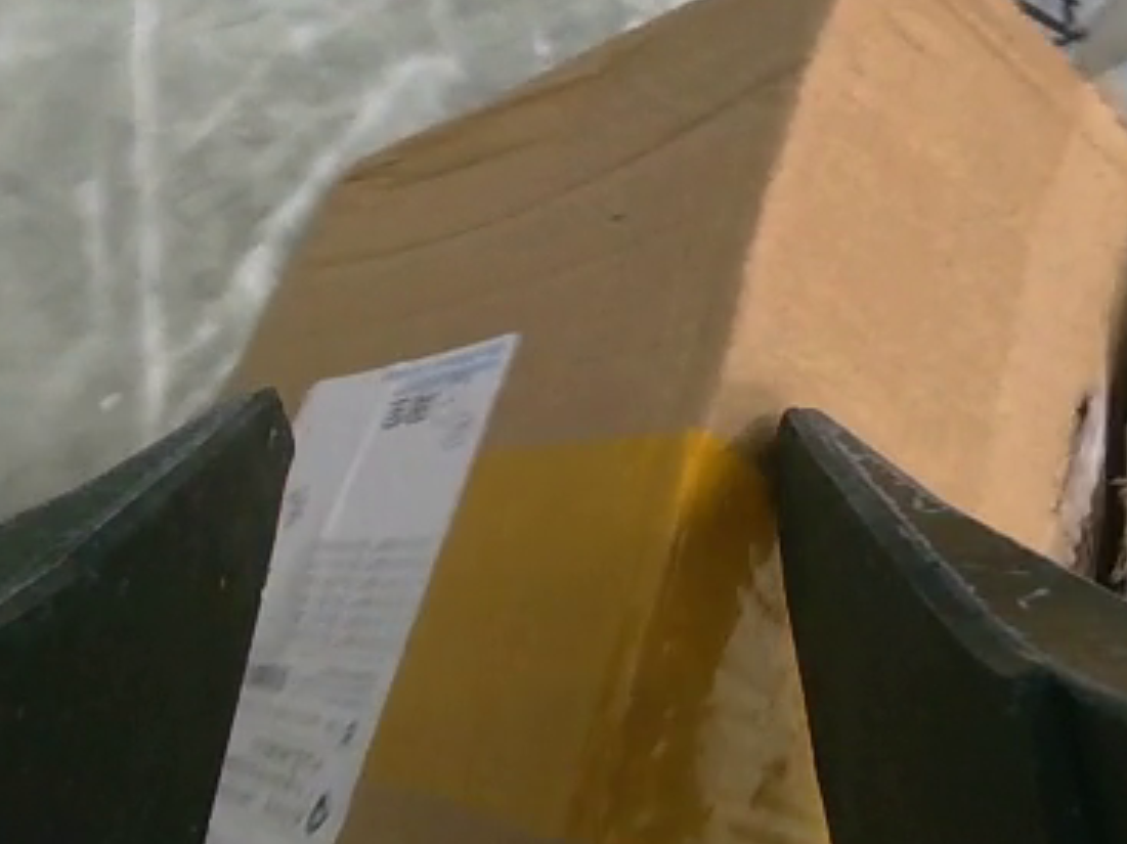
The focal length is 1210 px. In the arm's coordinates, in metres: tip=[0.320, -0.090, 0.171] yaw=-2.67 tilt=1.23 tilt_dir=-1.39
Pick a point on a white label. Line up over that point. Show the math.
White label: pixel (388, 440)
Going straight down, the gripper lands at: (110, 494)
Error right in the picture: about 0.012 m
Error up in the picture: about 0.004 m
Picture right, in the arm's axes = (cos(yaw), sin(yaw)) = (cos(-2.67), sin(-2.67)) = (-0.891, -0.454)
Picture up, in the arm's axes = (-sin(yaw), cos(yaw)) = (0.454, -0.891)
Move = error right * picture right + error up * picture up = 0.012 * (-0.891, -0.454) + 0.004 * (0.454, -0.891) = (-0.009, -0.009) m
New position = tip + move = (0.320, -0.090) + (-0.009, -0.009) = (0.311, -0.099) m
Distance to move = sqrt((-0.009)^2 + (-0.009)^2) = 0.013 m
Lined up already (within 0.02 m)? 0.013 < 0.02, so yes
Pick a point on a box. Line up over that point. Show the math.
Box: pixel (833, 188)
Going straight down, the gripper lands at: (110, 494)
Error right in the picture: about 0.036 m
Error up in the picture: about 0.033 m
Picture right, in the arm's axes = (cos(yaw), sin(yaw)) = (cos(-2.67), sin(-2.67)) = (-0.891, -0.454)
Picture up, in the arm's axes = (-sin(yaw), cos(yaw)) = (0.454, -0.891)
Move = error right * picture right + error up * picture up = 0.036 * (-0.891, -0.454) + 0.033 * (0.454, -0.891) = (-0.017, -0.046) m
New position = tip + move = (0.320, -0.090) + (-0.017, -0.046) = (0.303, -0.136) m
Distance to move = sqrt((-0.017)^2 + (-0.046)^2) = 0.049 m
Lined up already (within 0.02 m)? 0.049 >= 0.02, so no
